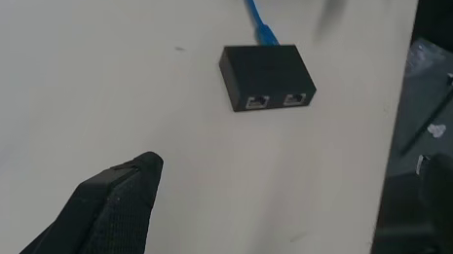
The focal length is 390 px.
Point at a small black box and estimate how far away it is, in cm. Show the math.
Pixel: (266, 77)
Edges: (224, 79), (308, 73)
Size in the image = √((308 - 224)² + (79 - 73)²) = 84 px
Actual size ≈ 5.6 cm
Depth = focal length · actual size / size in the image = 390 · 5.6 / 84 = 26.0 cm
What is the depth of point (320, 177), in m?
0.24
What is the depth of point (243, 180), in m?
0.22
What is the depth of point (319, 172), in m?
0.24
